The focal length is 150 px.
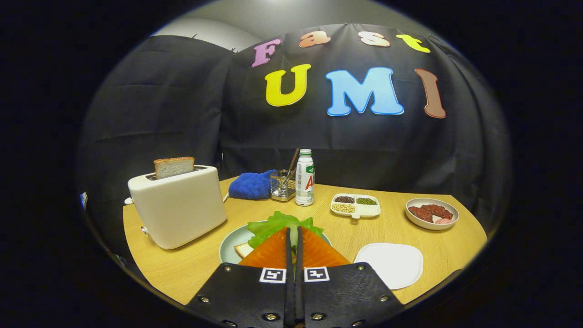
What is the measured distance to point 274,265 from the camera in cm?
7.3

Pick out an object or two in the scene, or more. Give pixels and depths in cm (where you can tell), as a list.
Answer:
- white tray (392, 264)
- pale green plate (228, 245): 21.6 cm
- wooden counter (196, 269)
- divided dish (355, 206): 42.7 cm
- leafy greens (273, 224)
- bowl (431, 213)

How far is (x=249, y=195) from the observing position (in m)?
0.510

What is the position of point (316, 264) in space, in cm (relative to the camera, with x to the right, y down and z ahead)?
(1.4, 7.3, 7.3)

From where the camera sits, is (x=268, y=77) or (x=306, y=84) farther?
(x=268, y=77)

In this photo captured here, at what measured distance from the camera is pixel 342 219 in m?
0.374

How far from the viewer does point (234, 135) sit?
949 millimetres

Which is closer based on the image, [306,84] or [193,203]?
[193,203]

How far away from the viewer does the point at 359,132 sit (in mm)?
603

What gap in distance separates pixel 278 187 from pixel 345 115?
1.549 ft

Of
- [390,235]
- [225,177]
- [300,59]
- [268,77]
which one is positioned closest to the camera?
[390,235]

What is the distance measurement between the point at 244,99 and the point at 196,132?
43.4 centimetres

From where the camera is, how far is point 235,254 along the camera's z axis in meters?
0.202

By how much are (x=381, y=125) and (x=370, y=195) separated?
0.355 m

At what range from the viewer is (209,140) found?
95.7 centimetres

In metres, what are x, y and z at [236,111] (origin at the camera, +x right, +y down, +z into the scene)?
(-0.422, -0.450, 0.911)

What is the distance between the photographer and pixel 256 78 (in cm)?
81.0

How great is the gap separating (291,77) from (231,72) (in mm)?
618
